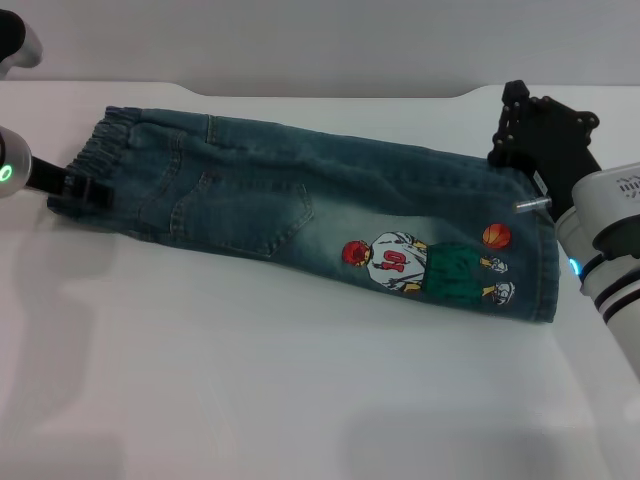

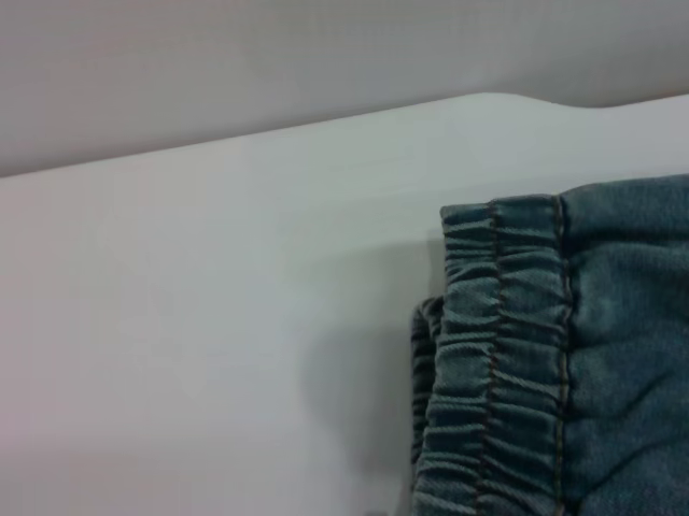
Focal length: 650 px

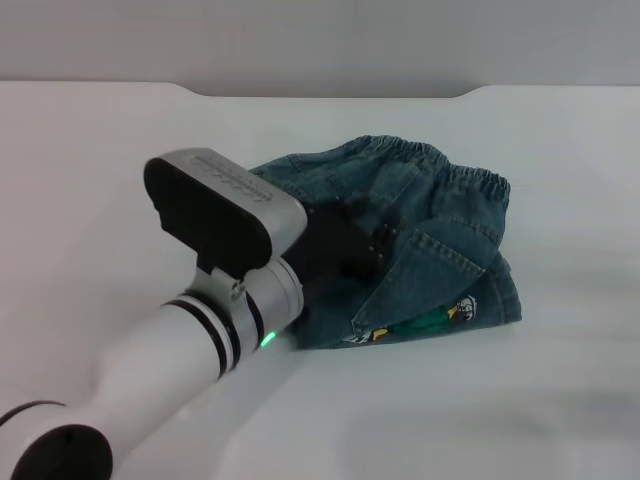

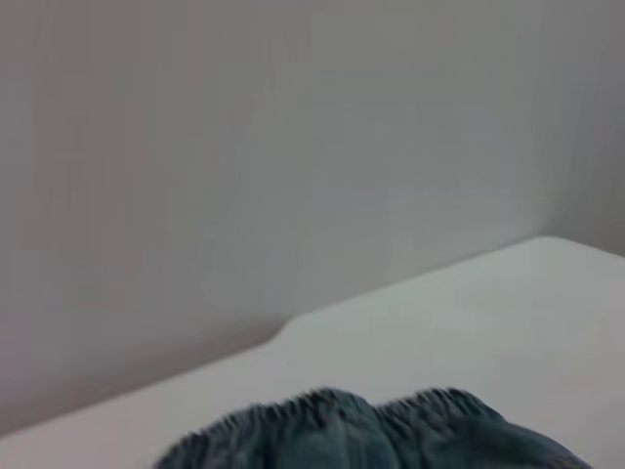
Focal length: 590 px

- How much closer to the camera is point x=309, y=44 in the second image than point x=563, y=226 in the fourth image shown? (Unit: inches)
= 19.0
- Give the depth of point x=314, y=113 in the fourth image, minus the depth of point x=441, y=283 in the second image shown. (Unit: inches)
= 8.0
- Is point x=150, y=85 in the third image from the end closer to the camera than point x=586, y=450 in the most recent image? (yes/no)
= yes
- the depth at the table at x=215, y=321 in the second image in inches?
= 10.2
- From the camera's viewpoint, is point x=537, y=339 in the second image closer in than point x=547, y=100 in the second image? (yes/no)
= yes
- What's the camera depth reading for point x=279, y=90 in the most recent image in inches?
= 17.1
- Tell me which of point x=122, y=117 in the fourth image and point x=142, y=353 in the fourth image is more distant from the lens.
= point x=142, y=353 in the fourth image
